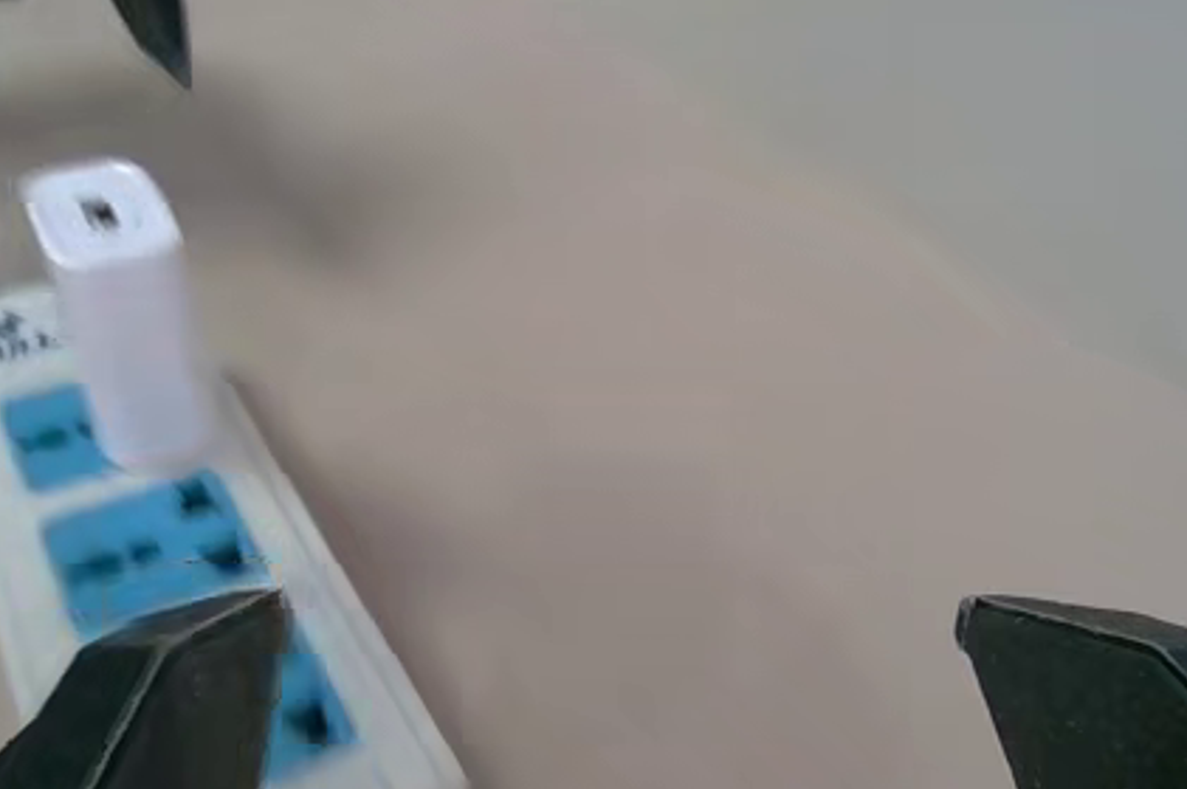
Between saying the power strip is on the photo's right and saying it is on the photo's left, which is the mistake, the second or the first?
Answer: The first.
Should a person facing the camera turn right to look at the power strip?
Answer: Yes.
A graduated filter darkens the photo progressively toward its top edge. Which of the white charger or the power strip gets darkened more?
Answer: The white charger.
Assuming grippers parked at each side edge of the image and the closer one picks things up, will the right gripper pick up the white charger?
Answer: No.
